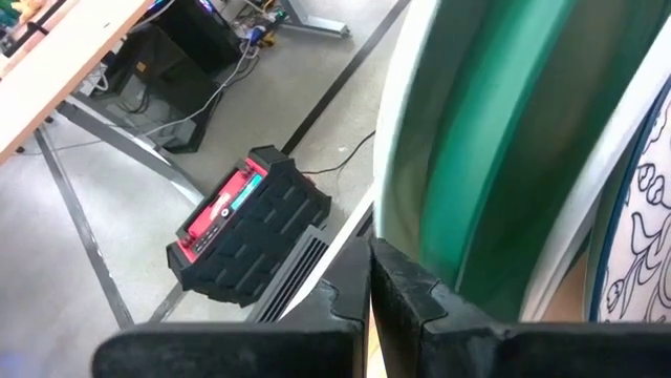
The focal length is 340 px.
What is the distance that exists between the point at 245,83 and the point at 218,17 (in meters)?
0.47

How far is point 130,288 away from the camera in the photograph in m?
1.73

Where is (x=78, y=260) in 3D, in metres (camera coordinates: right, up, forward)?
(-1.588, -0.417, 2.050)

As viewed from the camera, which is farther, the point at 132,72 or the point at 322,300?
the point at 132,72

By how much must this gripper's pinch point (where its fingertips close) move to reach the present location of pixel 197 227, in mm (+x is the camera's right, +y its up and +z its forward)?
(-474, -96, 1005)

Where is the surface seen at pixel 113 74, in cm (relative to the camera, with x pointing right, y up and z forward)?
(-110.4, 58.0, 165.2)

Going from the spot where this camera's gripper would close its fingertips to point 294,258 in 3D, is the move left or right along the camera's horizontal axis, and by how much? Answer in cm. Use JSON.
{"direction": "left", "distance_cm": 10.5}

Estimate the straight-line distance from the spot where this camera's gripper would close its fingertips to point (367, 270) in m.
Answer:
0.03

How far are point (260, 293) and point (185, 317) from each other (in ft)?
1.45

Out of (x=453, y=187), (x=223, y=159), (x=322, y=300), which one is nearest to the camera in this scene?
(x=322, y=300)

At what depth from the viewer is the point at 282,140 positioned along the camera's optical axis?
5.733 feet

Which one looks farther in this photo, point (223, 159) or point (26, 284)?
point (26, 284)

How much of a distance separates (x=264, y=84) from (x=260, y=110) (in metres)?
0.21

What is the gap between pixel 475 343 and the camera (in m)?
0.04

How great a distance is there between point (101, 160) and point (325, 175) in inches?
77.13

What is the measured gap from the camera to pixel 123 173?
225.8 centimetres

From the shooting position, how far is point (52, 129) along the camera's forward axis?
3.15 meters

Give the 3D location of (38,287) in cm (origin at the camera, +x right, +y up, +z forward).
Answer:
(-188.5, -59.4, 211.1)

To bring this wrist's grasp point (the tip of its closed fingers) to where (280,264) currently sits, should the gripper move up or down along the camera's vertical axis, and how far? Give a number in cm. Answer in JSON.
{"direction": "down", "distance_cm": 25.7}

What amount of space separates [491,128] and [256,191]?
1.05m

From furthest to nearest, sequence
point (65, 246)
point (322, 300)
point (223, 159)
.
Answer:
point (65, 246), point (223, 159), point (322, 300)

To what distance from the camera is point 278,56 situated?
2120 millimetres

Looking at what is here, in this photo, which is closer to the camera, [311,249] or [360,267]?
[360,267]

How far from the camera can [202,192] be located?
1821 mm

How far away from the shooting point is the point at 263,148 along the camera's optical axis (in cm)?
118.2

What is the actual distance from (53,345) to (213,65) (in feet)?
5.99

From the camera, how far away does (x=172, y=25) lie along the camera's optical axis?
6.374 feet
